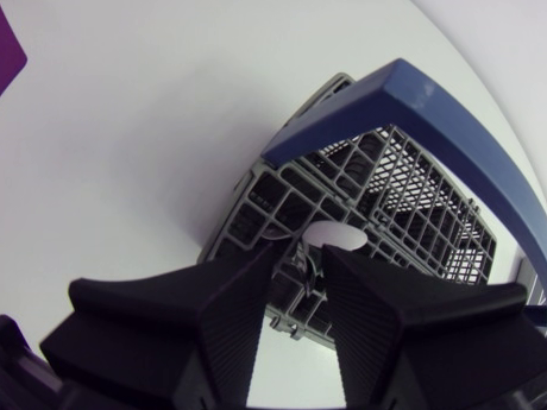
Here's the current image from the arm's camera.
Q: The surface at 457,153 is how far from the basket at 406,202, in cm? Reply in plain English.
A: The real-world distance between the basket at 406,202 and the surface at 457,153 is approximately 11.0 cm.
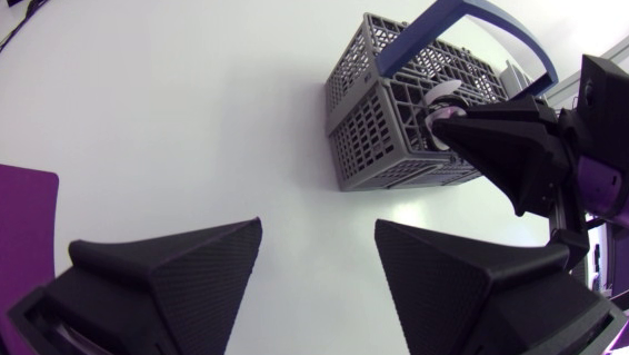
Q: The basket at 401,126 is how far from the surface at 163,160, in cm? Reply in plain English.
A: The real-world distance between the surface at 163,160 and the basket at 401,126 is approximately 21.8 cm.
